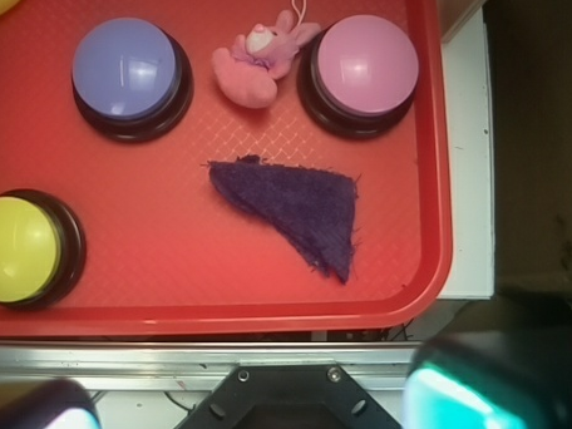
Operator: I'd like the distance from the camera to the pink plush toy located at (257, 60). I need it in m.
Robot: 0.281
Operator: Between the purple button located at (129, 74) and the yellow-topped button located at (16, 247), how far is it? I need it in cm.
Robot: 13.5
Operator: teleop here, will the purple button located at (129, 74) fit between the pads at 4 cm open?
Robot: No.
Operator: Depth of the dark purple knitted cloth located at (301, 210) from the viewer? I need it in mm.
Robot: 291
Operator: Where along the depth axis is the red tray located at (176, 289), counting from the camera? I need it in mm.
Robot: 300
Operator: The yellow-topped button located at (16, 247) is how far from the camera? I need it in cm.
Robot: 25.8
